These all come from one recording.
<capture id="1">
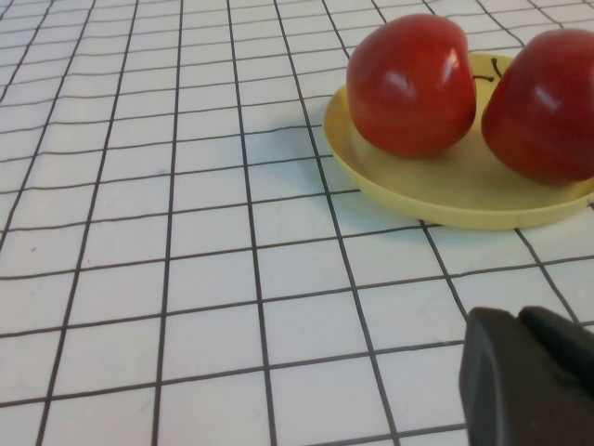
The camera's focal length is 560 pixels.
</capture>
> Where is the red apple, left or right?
Right
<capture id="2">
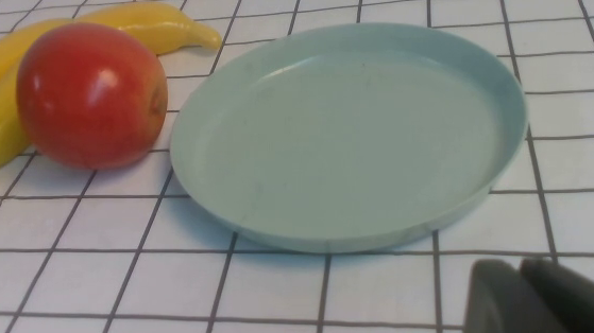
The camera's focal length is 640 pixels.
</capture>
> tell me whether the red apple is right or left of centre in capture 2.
Left
